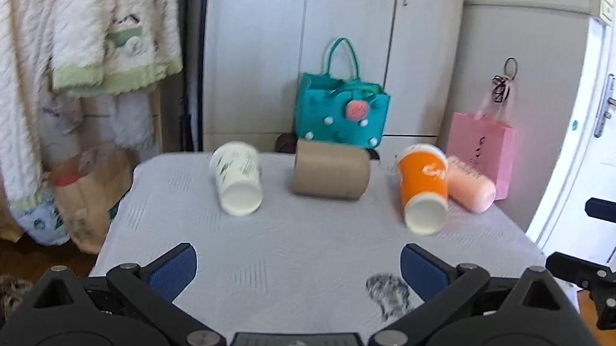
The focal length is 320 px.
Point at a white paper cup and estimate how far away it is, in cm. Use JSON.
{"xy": [235, 163], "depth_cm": 40.6}
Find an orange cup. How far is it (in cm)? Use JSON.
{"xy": [423, 165], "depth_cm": 44.2}
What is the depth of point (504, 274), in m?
0.334
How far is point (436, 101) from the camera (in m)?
1.312
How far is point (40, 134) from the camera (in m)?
1.036
